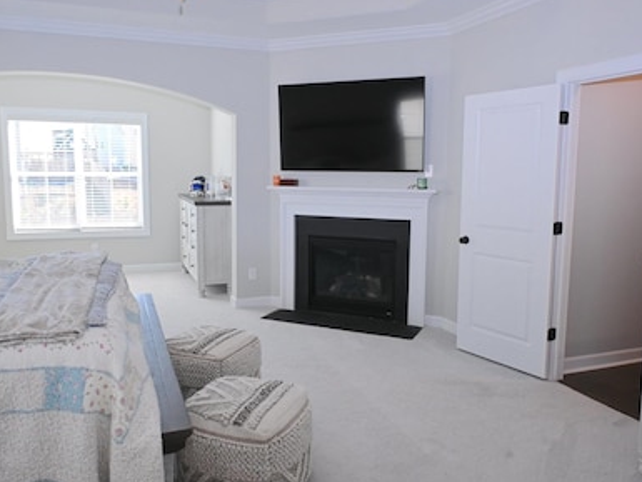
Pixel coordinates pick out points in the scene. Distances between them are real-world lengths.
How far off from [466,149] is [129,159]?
4.50 meters

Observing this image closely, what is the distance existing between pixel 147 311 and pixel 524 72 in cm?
295

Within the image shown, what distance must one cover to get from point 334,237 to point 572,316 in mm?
2101

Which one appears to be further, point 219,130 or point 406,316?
point 219,130

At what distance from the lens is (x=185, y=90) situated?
4906mm

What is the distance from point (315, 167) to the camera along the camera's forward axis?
494 centimetres

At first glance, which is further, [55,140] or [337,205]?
[55,140]

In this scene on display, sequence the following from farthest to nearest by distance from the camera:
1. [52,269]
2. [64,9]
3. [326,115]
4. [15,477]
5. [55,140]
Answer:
[55,140]
[326,115]
[64,9]
[52,269]
[15,477]

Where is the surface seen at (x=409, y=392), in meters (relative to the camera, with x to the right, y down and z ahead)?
(0.55, 0.94, 3.38)

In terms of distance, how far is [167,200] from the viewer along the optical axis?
698cm

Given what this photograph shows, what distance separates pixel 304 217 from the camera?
5069mm

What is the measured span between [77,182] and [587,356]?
5882 mm

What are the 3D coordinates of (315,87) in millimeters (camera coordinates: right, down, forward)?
(-46, -1383, 4814)

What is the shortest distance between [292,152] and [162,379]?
10.5 ft

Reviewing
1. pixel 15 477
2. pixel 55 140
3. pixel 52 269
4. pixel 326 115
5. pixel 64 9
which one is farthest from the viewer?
pixel 55 140

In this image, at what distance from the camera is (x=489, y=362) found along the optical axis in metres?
3.95

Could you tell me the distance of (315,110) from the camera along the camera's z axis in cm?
484

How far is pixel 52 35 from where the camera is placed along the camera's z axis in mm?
4367

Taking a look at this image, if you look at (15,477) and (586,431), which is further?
(586,431)

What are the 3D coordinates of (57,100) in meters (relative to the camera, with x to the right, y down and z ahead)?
(-3.16, -1.68, 6.38)

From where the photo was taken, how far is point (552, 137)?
11.3ft

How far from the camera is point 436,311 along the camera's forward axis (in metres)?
4.75

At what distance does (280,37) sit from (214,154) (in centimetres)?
245
